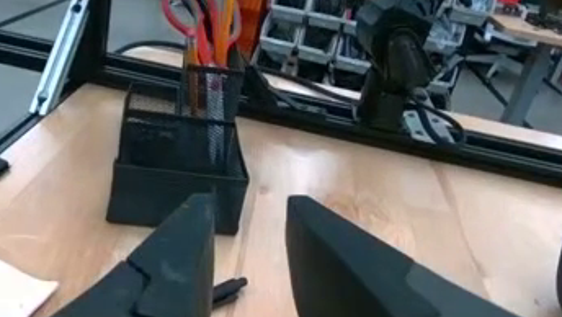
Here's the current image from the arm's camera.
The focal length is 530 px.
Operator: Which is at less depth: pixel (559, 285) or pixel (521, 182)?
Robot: pixel (559, 285)
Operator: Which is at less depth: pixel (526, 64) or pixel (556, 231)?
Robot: pixel (556, 231)
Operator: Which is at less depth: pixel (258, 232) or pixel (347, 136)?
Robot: pixel (258, 232)
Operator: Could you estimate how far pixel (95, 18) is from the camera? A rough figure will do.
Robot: approx. 58 cm
